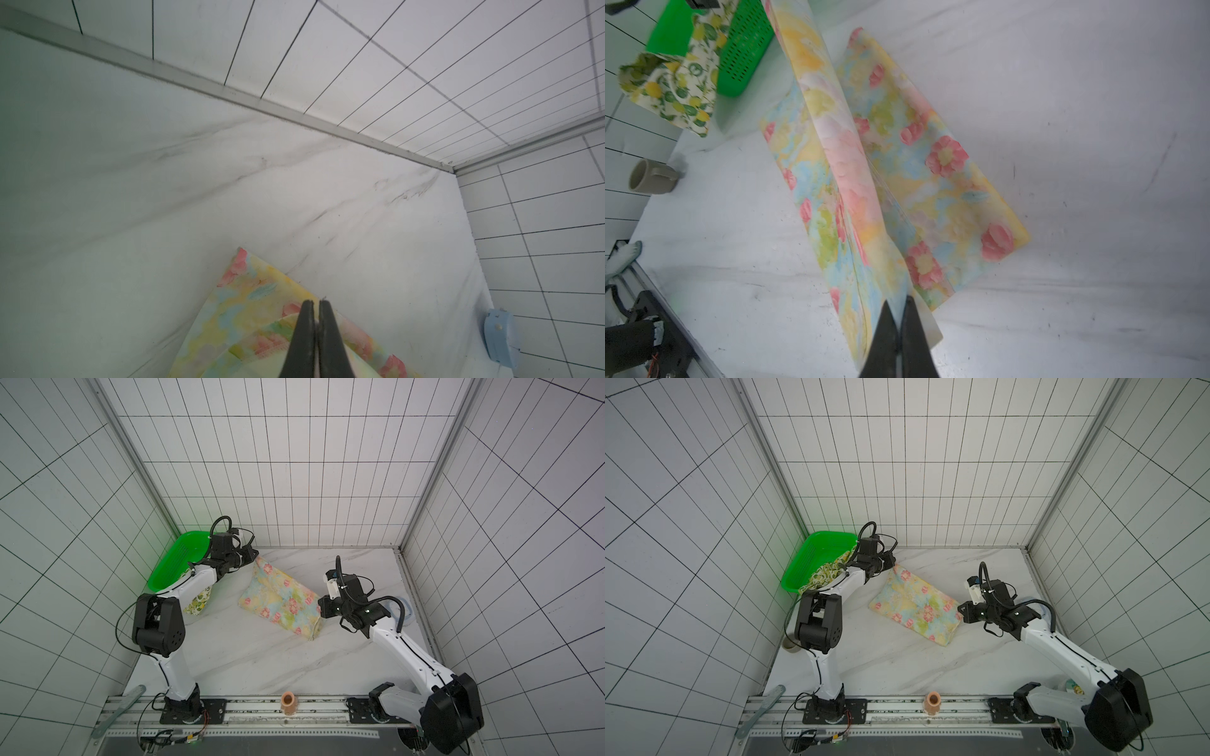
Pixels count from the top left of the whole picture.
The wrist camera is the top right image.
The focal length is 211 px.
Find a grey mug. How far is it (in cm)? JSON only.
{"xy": [650, 178], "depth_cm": 42.3}
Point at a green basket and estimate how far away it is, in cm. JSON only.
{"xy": [742, 49], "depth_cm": 41.3}
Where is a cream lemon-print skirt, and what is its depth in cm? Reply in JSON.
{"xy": [670, 88], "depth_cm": 35.1}
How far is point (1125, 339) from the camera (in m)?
0.169
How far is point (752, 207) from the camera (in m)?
0.357
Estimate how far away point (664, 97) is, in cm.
35.5
